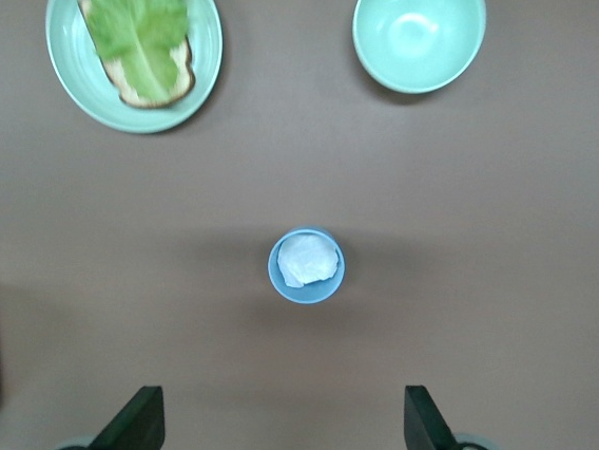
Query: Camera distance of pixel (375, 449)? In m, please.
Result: Approximately 0.563 m.
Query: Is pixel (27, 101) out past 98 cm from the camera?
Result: No.
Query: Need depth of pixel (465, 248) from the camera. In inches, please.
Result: 20.2 in, roughly.
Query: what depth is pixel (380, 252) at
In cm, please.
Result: The depth is 51.9 cm.
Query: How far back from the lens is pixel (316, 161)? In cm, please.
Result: It's 50.6 cm away.
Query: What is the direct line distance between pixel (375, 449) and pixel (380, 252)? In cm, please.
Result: About 28.6 cm apart.
